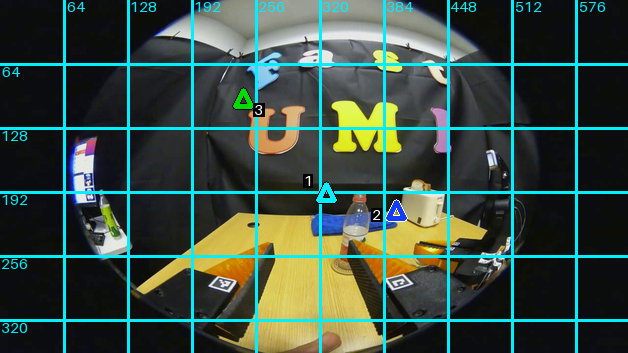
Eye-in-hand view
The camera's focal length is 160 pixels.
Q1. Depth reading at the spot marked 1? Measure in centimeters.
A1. 68.0 cm

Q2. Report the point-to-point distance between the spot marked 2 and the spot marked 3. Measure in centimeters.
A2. 105.4 cm

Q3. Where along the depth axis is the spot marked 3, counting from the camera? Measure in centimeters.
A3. 69.2 cm

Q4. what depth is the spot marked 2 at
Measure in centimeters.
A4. 70.5 cm

